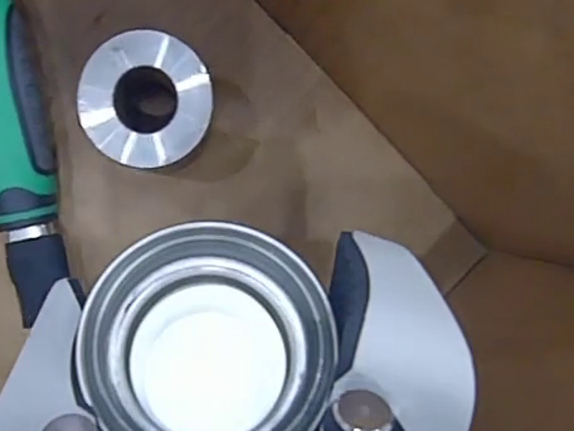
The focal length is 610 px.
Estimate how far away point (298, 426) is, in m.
0.09
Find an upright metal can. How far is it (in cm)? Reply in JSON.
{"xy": [205, 368], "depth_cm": 9.0}
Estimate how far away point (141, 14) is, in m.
0.22
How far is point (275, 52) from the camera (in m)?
0.22
